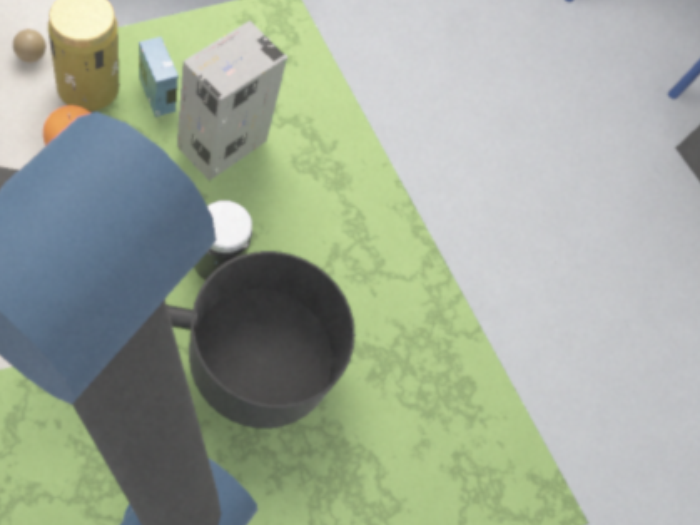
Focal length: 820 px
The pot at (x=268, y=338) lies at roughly 93 centimetres from the camera.
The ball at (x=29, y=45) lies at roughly 98 centimetres from the camera.
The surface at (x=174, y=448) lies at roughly 51 centimetres from the camera.
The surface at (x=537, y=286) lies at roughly 191 centimetres from the camera.
